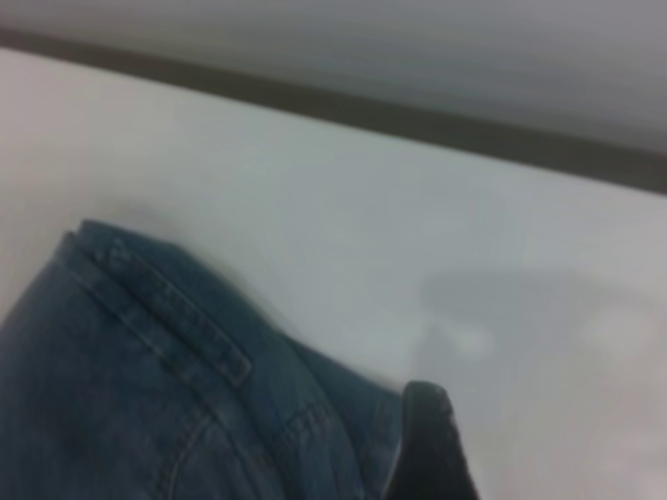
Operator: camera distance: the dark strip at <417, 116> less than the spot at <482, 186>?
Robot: nope
